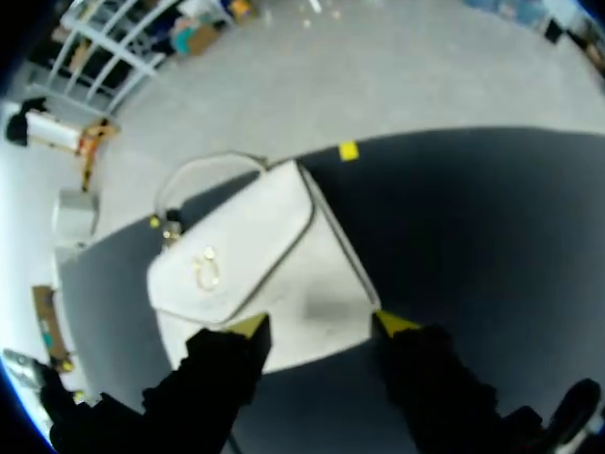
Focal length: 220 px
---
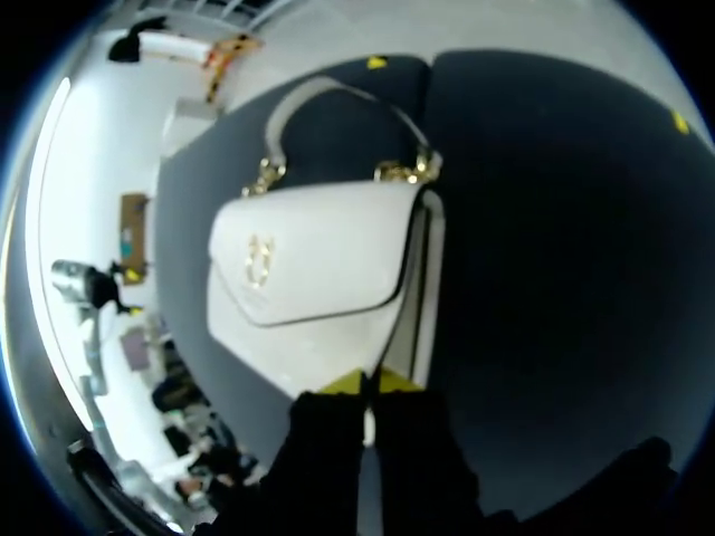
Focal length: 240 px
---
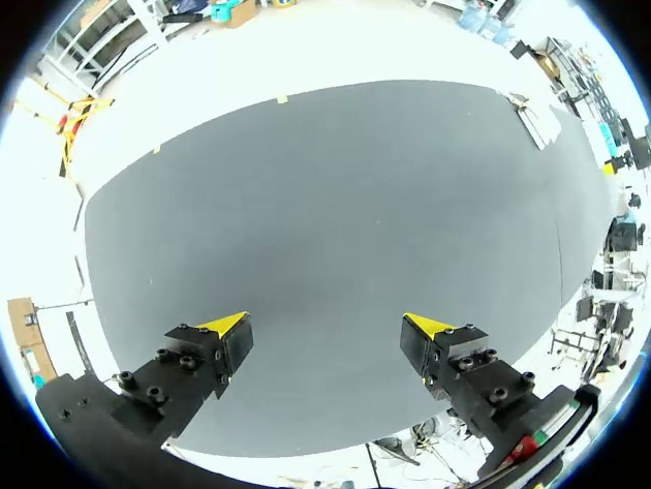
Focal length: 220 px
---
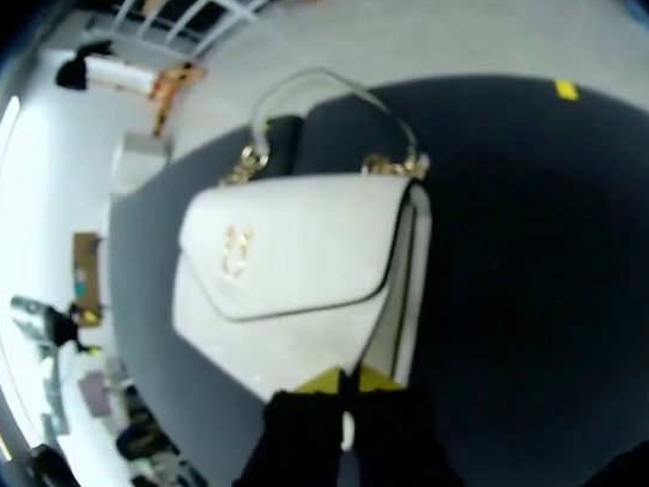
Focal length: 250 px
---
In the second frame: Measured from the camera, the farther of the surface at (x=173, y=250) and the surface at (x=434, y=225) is the surface at (x=173, y=250).
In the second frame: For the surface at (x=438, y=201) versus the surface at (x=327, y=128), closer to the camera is the surface at (x=438, y=201).
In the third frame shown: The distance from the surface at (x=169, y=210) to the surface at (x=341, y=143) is 32 centimeters.
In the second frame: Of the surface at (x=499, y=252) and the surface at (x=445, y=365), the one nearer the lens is the surface at (x=499, y=252).
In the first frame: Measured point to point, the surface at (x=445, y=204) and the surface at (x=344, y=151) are 10 centimeters apart.
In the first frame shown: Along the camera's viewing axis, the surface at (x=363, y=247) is 18 centimeters out.
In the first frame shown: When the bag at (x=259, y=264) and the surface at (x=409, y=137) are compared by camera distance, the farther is the surface at (x=409, y=137).
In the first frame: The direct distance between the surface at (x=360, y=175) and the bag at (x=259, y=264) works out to 11 centimeters.
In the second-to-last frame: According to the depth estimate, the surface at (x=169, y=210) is 31 centimeters from the camera.
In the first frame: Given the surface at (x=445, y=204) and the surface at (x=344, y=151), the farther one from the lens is the surface at (x=344, y=151).
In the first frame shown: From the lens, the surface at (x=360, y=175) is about 18 centimeters away.
